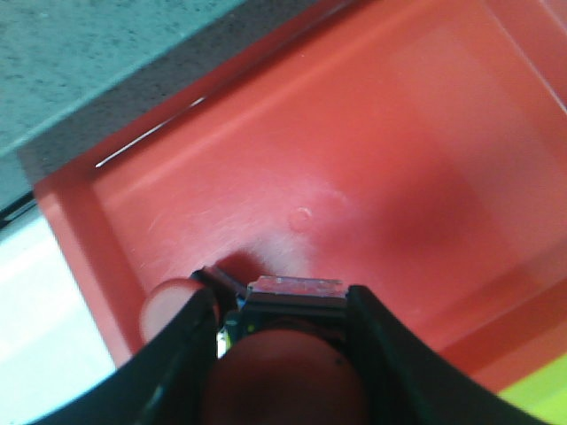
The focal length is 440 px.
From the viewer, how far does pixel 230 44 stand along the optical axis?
0.23 meters

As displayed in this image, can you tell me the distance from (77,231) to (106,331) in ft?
0.21

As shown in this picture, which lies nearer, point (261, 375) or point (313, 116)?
point (261, 375)

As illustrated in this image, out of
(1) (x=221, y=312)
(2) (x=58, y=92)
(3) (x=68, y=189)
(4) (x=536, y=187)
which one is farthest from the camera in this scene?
(3) (x=68, y=189)

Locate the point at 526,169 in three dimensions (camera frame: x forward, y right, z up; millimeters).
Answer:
(258, 144, 19)

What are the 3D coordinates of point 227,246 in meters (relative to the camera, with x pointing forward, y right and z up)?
(0.282, -0.035, -0.029)

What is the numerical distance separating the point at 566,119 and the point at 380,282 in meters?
0.14

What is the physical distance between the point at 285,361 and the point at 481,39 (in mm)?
256

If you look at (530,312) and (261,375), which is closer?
(261,375)

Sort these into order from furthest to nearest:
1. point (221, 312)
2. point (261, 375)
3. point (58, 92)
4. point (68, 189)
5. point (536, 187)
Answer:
point (68, 189), point (536, 187), point (221, 312), point (58, 92), point (261, 375)

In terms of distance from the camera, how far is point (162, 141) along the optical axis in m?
0.30

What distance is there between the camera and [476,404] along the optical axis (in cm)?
6.5

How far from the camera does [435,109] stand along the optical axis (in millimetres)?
270

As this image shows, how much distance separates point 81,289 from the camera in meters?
0.26

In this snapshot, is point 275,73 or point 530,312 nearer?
point 530,312

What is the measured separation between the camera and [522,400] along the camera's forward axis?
224 mm

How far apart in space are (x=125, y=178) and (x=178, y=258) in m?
0.07

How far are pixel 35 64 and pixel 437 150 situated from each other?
224 mm

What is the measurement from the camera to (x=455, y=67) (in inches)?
10.67

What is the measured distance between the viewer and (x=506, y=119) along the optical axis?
0.863 ft

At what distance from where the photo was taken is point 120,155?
0.30 m

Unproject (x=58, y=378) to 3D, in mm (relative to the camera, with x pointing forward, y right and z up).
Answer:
(293, -148, -117)

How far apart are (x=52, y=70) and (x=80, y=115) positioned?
0.080 feet
